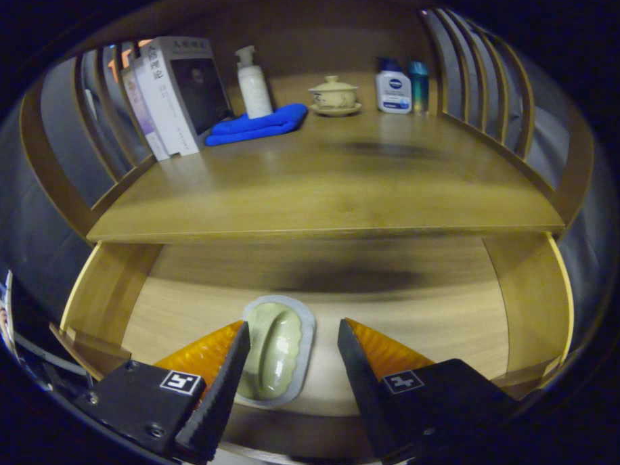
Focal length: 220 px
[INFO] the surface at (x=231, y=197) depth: 0.160 m.
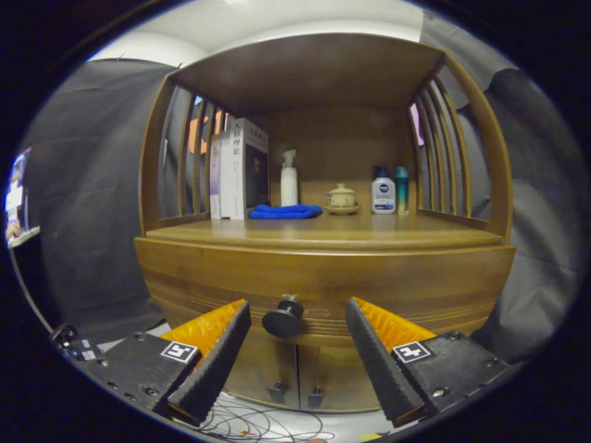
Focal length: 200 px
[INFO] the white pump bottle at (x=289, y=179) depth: 0.491 m.
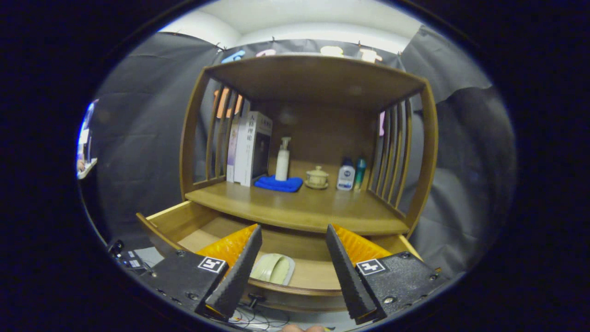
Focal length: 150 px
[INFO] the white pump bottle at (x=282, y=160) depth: 0.537 m.
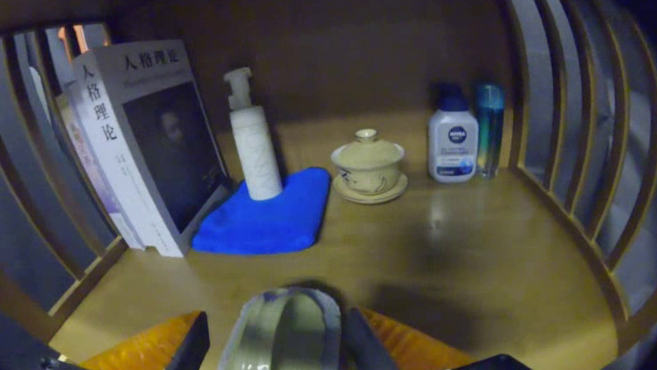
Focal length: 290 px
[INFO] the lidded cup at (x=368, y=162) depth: 0.304 m.
